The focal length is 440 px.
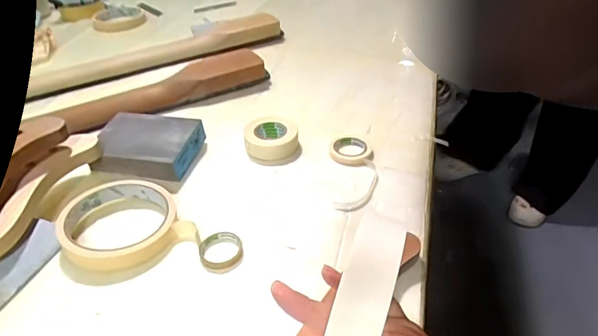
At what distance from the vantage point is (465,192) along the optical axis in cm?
143.4

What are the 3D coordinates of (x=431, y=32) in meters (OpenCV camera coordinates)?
(0.209, -0.214, 0.691)

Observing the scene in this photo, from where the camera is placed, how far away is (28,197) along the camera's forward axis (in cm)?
35.6

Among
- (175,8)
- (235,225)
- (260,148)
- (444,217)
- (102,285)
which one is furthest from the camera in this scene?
(444,217)

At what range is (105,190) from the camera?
39.2 cm

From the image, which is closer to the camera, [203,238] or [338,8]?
[203,238]

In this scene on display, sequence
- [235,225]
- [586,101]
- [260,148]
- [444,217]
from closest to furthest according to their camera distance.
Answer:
[235,225], [260,148], [586,101], [444,217]

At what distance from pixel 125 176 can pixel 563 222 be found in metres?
1.309

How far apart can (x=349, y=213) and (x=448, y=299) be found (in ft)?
3.972

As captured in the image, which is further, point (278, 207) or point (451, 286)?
point (451, 286)

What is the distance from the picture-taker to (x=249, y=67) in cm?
53.8

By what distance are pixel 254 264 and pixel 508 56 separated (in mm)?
742

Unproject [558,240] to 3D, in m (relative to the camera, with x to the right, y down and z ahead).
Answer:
(0.789, 0.221, 1.333)

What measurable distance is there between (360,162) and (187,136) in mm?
175

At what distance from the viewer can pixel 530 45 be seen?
848mm

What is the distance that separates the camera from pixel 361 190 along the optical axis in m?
0.413

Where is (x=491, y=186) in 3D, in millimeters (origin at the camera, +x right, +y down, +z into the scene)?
(628, 60, 1431)

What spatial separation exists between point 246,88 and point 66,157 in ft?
0.765

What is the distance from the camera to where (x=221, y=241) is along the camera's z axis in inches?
14.19

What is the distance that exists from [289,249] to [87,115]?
12.90 inches

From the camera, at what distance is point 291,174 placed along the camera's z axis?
0.426m

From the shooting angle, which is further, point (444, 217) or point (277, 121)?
point (444, 217)

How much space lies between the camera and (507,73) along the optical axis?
36.43 inches
